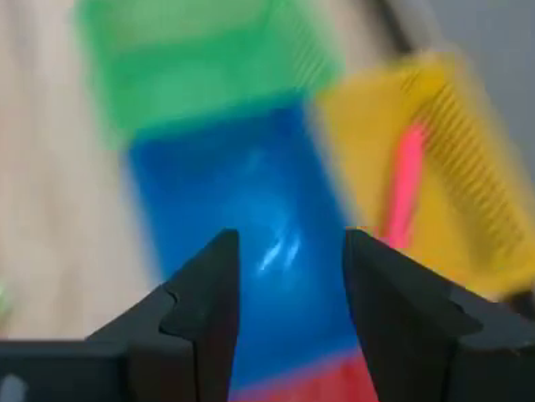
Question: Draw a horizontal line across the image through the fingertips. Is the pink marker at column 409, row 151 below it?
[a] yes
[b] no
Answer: b

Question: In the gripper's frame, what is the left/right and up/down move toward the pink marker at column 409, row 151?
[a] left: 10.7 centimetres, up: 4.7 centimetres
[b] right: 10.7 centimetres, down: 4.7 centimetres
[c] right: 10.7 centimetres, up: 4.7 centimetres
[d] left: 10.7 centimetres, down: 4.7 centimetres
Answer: b

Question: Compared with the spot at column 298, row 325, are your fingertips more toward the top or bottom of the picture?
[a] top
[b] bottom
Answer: a

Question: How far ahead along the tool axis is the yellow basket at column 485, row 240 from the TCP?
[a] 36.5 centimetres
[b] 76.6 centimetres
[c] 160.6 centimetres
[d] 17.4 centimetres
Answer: d

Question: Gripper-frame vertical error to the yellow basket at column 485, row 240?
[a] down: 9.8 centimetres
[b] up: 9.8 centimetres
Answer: a

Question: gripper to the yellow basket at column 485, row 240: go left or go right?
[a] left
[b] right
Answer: b

